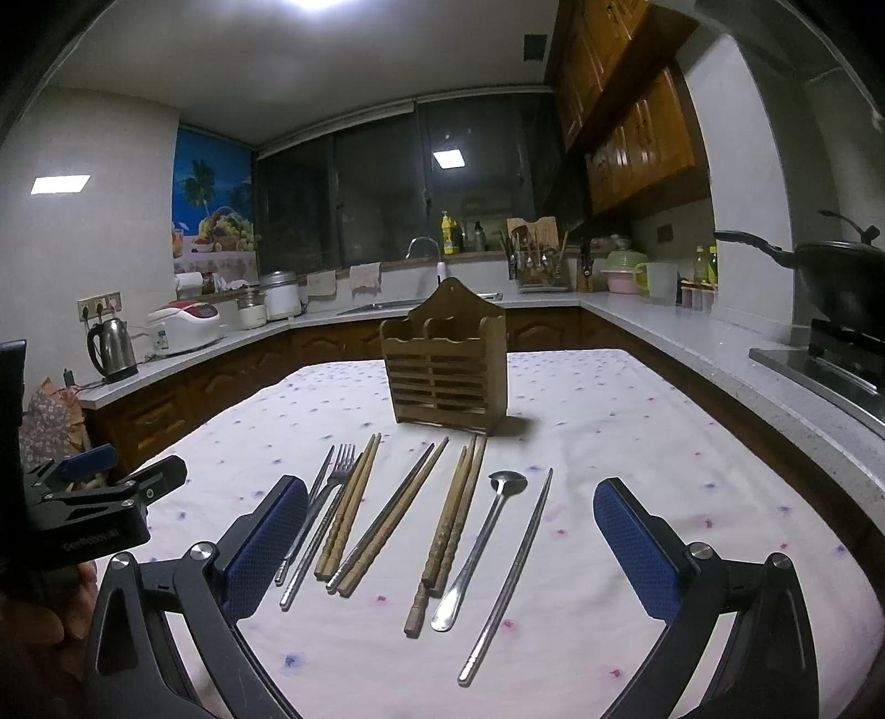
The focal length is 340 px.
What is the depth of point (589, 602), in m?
0.161
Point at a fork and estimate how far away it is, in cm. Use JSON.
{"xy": [345, 460], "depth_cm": 36.4}
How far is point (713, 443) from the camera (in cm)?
28.3
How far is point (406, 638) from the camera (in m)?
0.153
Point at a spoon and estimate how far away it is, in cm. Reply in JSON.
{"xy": [508, 483], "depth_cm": 29.8}
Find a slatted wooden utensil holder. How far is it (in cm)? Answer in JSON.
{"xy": [447, 353], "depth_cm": 38.8}
